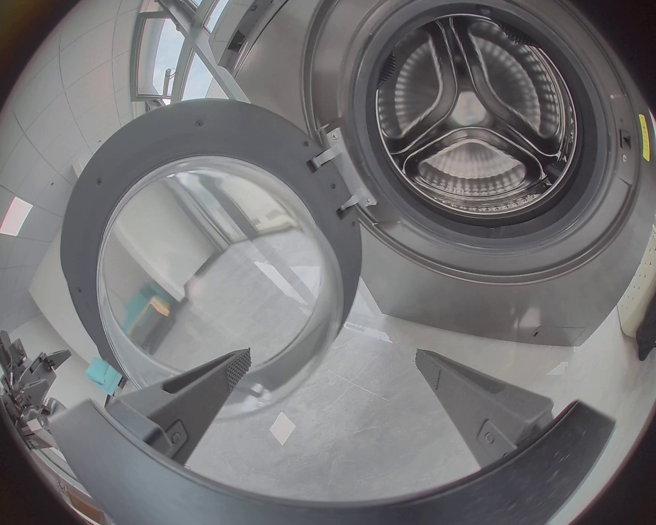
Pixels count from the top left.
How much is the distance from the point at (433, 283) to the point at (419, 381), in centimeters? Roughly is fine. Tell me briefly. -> roughly 27 centimeters
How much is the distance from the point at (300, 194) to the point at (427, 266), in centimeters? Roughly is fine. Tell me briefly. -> roughly 25 centimeters
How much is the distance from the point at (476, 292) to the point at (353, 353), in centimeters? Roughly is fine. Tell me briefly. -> roughly 40 centimeters
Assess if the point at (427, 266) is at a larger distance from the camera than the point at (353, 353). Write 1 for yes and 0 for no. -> 0
